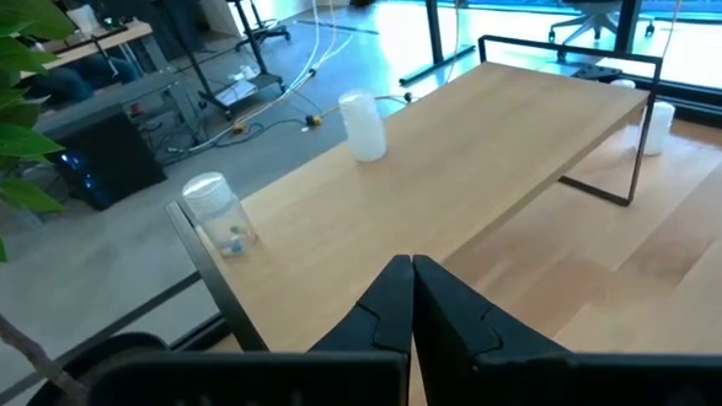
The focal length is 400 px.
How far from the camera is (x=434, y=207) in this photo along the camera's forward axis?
0.312 m

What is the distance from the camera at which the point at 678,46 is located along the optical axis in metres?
2.362

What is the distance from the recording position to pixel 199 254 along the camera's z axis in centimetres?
33.2

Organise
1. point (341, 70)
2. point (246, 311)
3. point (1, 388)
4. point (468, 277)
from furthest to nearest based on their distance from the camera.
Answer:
point (341, 70)
point (1, 388)
point (468, 277)
point (246, 311)

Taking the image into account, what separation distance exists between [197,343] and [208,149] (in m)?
2.782

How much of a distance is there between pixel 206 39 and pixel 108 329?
12.324 feet

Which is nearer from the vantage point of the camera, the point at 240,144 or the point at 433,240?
the point at 433,240

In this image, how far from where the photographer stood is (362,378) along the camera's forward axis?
3.4cm

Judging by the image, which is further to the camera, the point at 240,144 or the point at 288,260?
the point at 240,144

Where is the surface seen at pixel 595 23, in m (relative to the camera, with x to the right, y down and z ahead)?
(1.696, -1.292, 2.822)

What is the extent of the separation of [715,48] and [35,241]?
4.209 metres

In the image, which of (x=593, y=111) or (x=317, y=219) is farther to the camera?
(x=593, y=111)

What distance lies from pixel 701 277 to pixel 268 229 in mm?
410

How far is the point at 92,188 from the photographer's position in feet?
8.639

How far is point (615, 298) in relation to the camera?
1.227 feet

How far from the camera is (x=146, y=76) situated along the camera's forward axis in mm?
2816

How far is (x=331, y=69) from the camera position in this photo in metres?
3.656

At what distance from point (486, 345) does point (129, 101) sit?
311.0cm

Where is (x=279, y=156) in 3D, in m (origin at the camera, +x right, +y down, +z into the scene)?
(-0.528, -0.300, 2.622)

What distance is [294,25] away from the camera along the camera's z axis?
478.6cm

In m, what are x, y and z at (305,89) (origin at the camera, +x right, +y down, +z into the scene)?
(-0.472, -0.974, 3.444)

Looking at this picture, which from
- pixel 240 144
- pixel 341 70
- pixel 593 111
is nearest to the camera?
pixel 593 111

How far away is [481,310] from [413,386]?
0.318 metres
